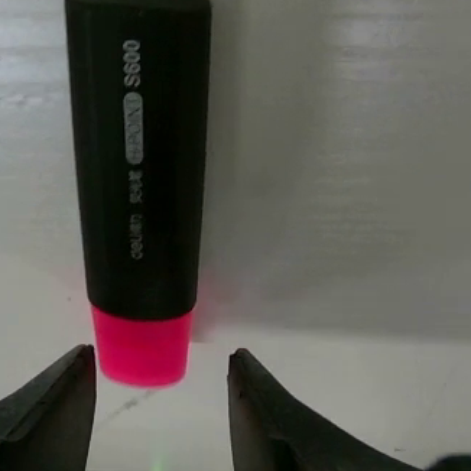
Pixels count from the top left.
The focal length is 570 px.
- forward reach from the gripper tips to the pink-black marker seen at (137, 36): 0.6 centimeters
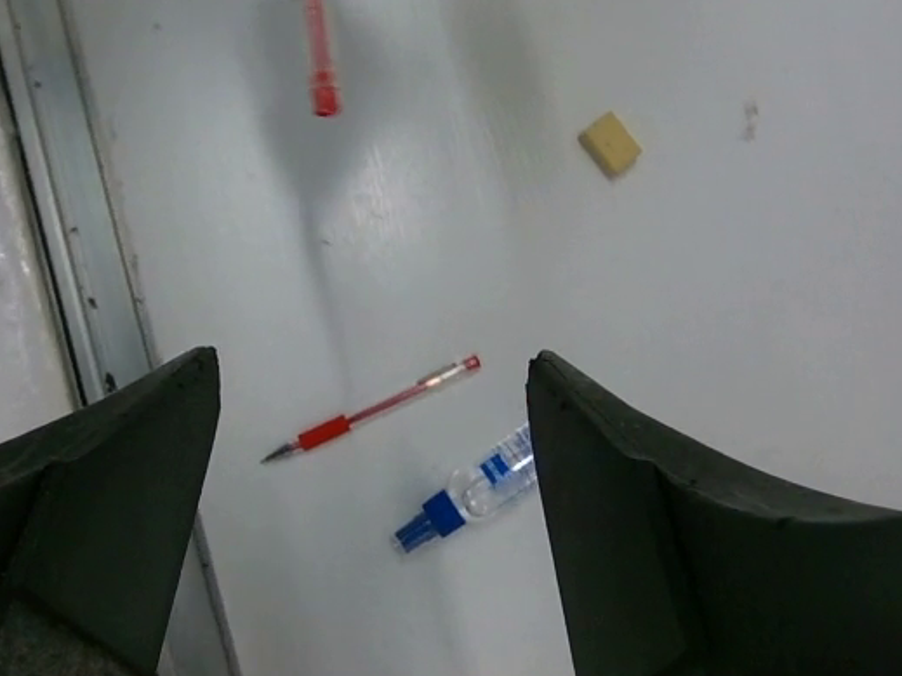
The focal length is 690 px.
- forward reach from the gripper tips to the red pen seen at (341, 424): 10.5 centimeters
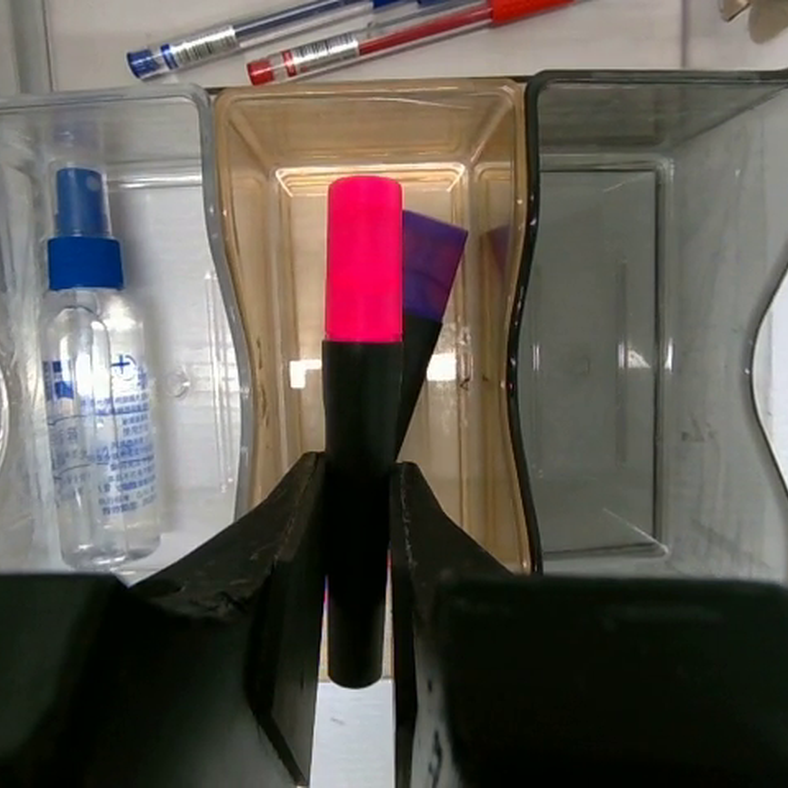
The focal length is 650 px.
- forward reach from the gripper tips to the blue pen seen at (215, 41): 14.6 centimeters
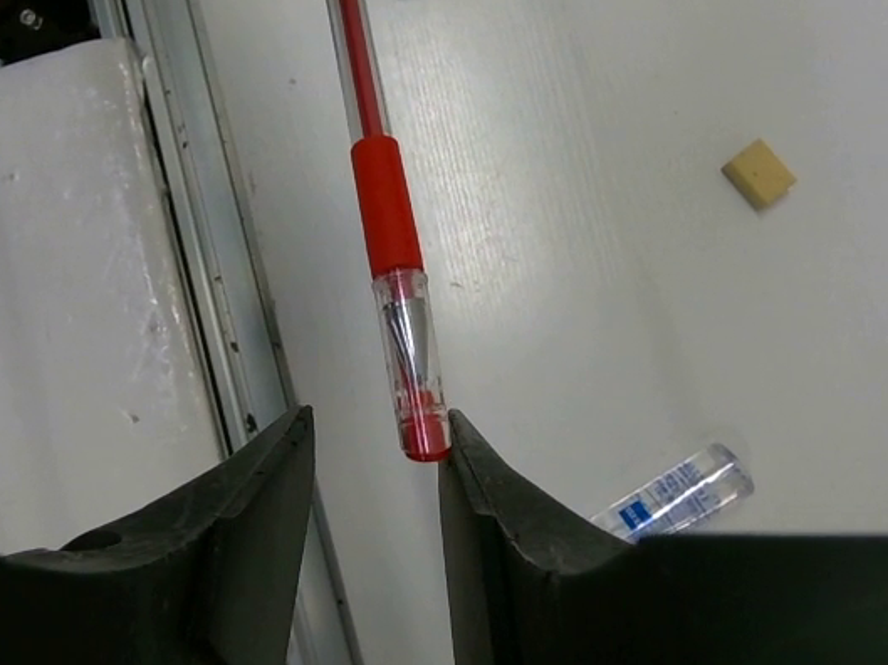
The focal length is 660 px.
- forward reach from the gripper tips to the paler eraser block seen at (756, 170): 22.7 centimeters
